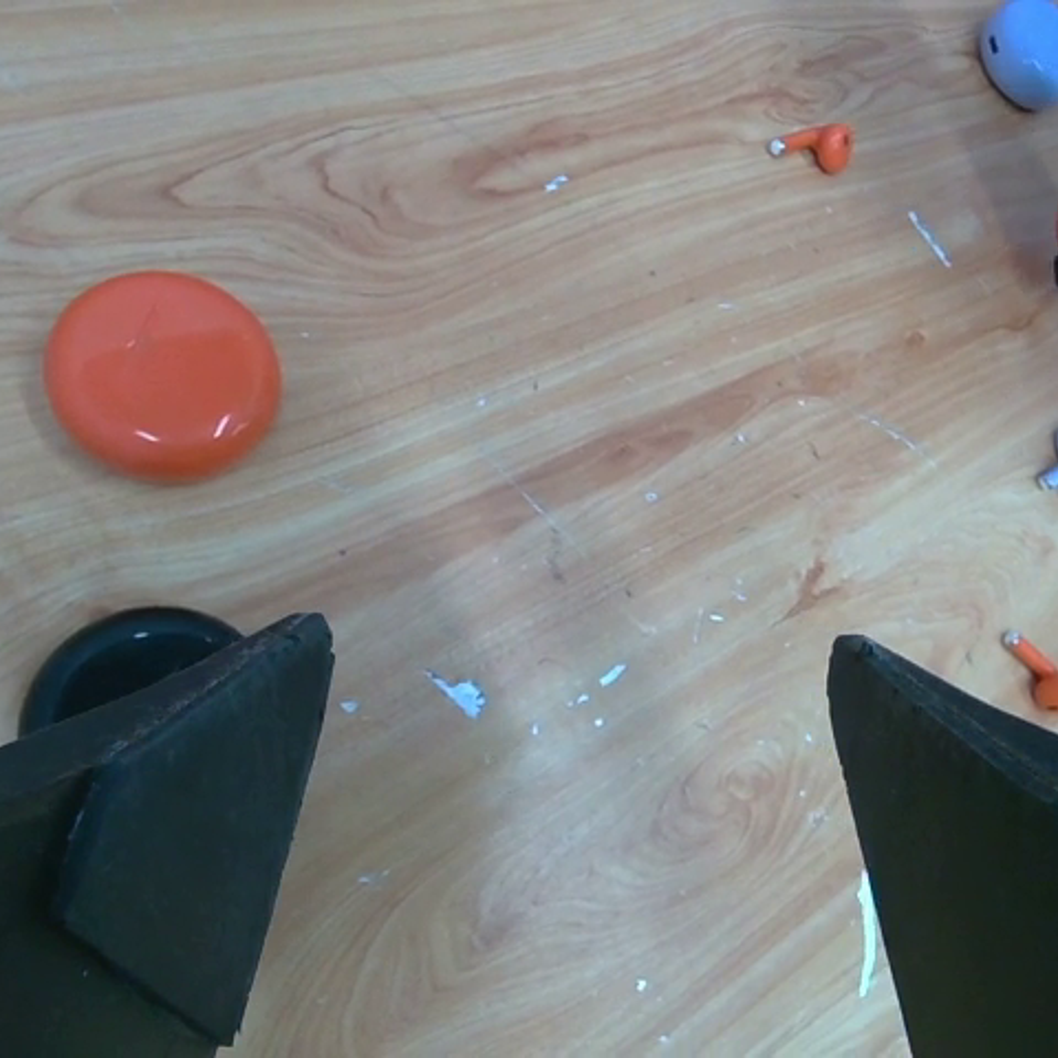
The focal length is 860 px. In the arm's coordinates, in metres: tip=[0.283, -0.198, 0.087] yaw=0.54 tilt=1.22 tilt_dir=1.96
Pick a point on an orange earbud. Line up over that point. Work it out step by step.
Orange earbud: at (832, 142)
Spot straight below the gripper: (462, 696)
Offset right in the picture ≈ 0.119 m
Offset up in the picture ≈ 0.204 m
Picture right, in the arm's axes = (cos(yaw), sin(yaw)) = (cos(0.54), sin(0.54)) = (0.858, 0.514)
Picture up, in the arm's axes = (-sin(yaw), cos(yaw)) = (-0.514, 0.858)
Move = offset right × picture right + offset up × picture up = 0.119 × (0.858, 0.514) + 0.204 × (-0.514, 0.858) = (-0.003, 0.236) m
New position = tip + move = (0.283, -0.198) + (-0.003, 0.236) = (0.280, 0.038) m
Length of the move = √((-0.003)² + 0.236²) = 0.236 m
Lined up to begin with (within 0.02 m)? 0.236 ≥ 0.02, so no
